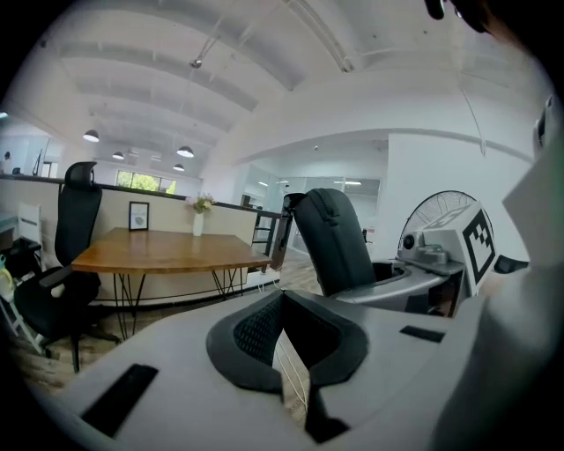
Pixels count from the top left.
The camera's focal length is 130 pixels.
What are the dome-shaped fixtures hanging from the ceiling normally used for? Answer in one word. Lighting
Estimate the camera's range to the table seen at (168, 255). around 0.52m
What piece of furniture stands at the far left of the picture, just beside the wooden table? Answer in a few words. A black office chair
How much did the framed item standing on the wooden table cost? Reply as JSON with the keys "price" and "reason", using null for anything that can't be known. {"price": null, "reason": "The photo doesn't show what the framed item cost."}
